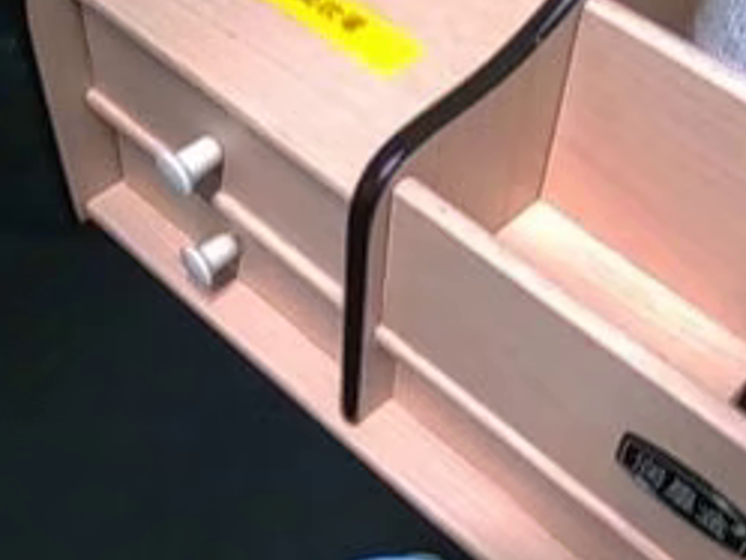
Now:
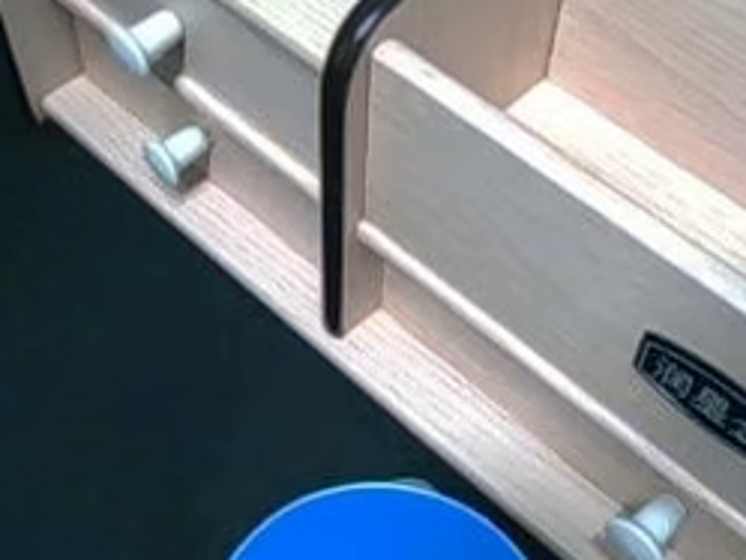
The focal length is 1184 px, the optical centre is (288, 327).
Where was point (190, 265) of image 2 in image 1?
[219, 356]
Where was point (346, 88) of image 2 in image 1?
[370, 217]
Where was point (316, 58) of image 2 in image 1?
[340, 187]
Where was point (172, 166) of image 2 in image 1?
[206, 268]
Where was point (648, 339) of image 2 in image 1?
[627, 438]
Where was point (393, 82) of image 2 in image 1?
[411, 214]
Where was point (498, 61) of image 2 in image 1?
[499, 188]
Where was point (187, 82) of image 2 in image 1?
[223, 198]
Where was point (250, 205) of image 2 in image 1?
[275, 304]
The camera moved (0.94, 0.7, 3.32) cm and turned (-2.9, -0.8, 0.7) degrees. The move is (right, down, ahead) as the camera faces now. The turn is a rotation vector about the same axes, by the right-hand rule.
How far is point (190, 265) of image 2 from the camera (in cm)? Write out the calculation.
Match in image 1: (219, 356)
Lens distortion: small
Corrected for the turn = (219, 356) rotated by (2.9, 0.8, -0.7) degrees = (236, 297)
Parallax in x = 236 - 190 = 46 px
Pixels from centre = 236 - 288 = -52 px
Depth = (focal length * move right - pixels from centre * move ahead) / parallax = (1184 * 0.94 - (-52) * 3.32) / 46 = (1112.96 - (-172.64)) / 46 = 1285.6 / 46 = 27.9 cm
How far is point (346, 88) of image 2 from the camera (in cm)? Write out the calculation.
Match in image 1: (370, 217)
Lens distortion: small
Corrected for the turn = (370, 217) rotated by (2.9, 0.8, -0.7) degrees = (385, 155)
Parallax in y = 155 - 88 = 67 px
Pixels from centre = 155 - 327 = -172 px
Depth = (focal length * move down - pixels from centre * move ahead) / parallax = (1184 * 0.7 - (-172) * 3.32) / 67 = (828.8 - (-571.04)) / 67 = 1399.84 / 67 = 20.9 cm
